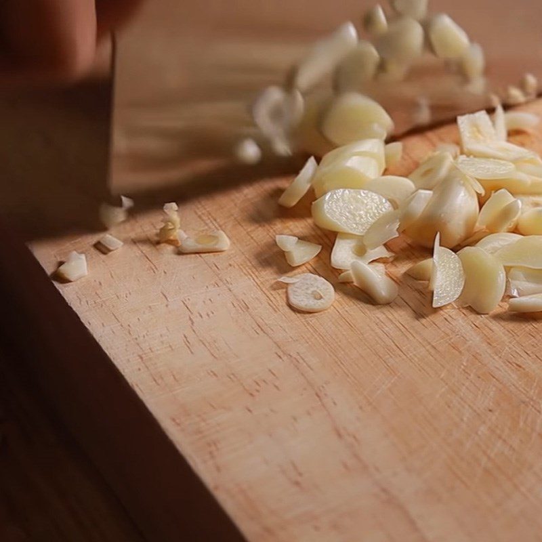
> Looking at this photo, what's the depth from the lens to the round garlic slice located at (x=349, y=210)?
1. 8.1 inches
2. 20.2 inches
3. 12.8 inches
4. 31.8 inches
3
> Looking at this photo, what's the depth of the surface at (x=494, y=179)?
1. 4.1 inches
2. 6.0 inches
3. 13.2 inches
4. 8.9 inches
3
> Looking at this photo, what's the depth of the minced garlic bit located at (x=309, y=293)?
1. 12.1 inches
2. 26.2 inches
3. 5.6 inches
1
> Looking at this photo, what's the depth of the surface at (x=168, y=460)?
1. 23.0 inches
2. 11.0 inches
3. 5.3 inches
2
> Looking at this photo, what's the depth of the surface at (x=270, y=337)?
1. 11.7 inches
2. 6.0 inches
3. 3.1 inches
1
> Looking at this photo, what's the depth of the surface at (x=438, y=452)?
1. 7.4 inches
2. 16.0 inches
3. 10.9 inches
3
